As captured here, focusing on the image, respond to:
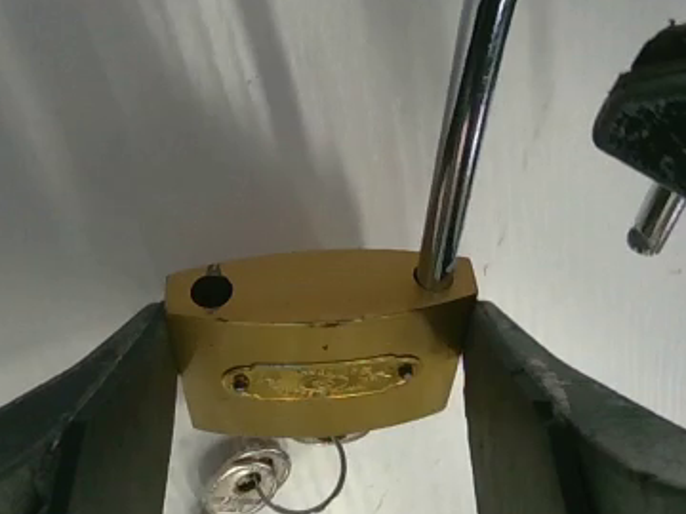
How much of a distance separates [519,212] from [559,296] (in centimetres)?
3.2

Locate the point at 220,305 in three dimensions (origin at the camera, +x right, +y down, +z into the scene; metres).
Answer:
(-0.022, 0.009, 0.133)

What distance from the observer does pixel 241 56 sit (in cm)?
14.1

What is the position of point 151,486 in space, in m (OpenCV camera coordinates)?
(-0.030, 0.036, 0.119)

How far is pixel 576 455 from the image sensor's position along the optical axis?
0.264ft

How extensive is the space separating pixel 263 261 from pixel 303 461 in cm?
7.1

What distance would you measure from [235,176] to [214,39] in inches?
1.09

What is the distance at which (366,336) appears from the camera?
13.1 cm

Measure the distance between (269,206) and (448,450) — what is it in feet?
0.314

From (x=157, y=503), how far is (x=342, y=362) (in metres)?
0.039

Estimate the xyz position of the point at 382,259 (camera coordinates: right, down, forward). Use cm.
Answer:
(0.7, 0.0, 13.9)

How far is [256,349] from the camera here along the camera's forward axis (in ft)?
0.432

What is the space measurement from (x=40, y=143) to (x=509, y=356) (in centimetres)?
8.9

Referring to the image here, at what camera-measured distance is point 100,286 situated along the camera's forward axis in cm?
14.7

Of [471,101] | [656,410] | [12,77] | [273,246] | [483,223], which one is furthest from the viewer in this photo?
[656,410]

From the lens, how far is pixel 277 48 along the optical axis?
144 millimetres

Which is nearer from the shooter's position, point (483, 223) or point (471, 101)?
point (471, 101)

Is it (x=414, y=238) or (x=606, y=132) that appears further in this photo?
(x=414, y=238)

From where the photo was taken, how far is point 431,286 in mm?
133

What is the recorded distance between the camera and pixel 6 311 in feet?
0.462

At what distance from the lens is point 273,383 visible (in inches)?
5.35

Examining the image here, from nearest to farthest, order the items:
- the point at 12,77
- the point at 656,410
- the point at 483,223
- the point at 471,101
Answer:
the point at 471,101, the point at 12,77, the point at 483,223, the point at 656,410

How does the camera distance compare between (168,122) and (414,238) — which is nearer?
(168,122)
